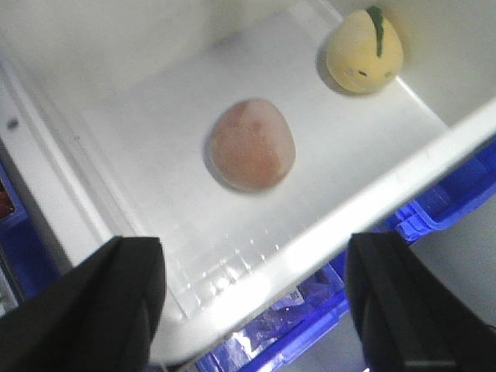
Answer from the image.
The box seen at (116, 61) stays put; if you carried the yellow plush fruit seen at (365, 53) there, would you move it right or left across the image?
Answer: left
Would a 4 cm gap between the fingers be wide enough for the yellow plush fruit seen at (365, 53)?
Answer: no
